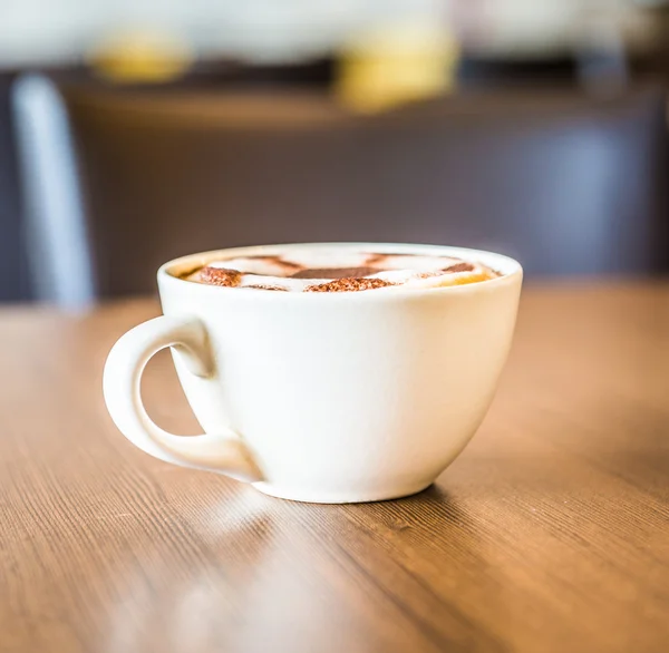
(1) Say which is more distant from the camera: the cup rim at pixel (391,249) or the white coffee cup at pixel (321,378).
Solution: cup rim
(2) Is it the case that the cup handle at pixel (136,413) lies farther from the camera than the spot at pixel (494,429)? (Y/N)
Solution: N
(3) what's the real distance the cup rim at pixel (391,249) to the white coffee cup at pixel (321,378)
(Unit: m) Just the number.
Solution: 0.091
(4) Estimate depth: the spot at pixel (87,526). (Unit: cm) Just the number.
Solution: 41.1
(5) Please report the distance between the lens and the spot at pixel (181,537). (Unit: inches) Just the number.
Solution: 15.9
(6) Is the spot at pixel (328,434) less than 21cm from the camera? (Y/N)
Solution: N
